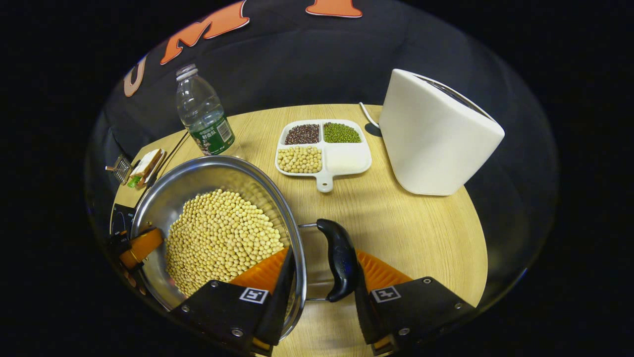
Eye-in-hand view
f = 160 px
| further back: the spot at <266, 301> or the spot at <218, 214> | The spot at <218, 214>. |
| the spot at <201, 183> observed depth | 18.2 cm. |
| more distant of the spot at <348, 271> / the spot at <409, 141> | The spot at <409, 141>. |
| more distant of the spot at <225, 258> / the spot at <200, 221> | The spot at <200, 221>. |
